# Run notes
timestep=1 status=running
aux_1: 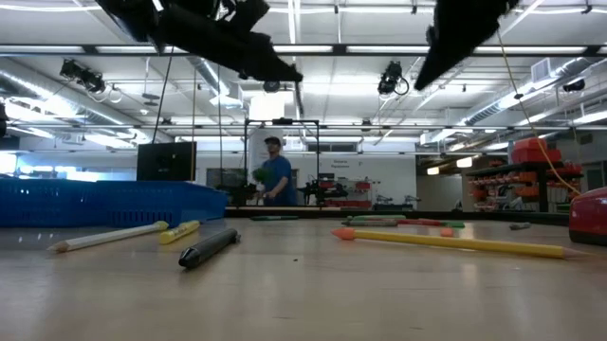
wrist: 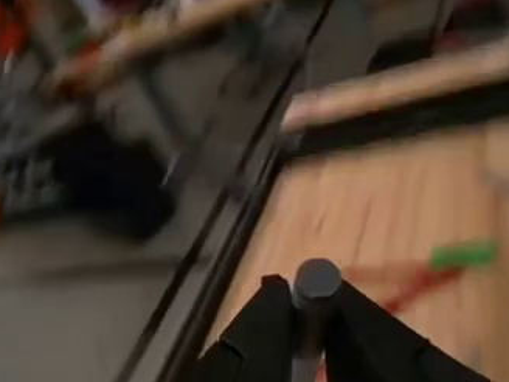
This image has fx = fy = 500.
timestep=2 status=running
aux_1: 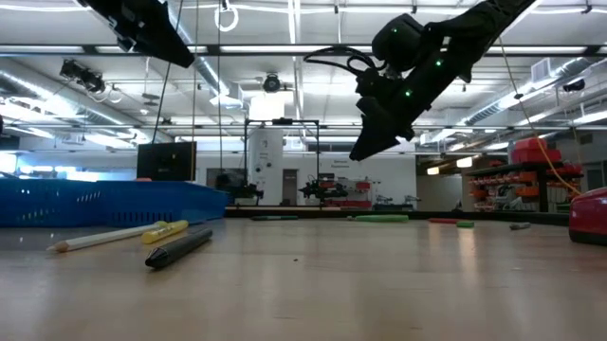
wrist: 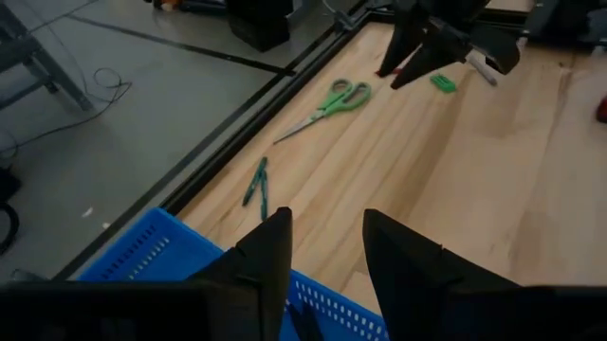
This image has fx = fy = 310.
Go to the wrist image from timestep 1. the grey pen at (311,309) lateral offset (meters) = 0.003 left
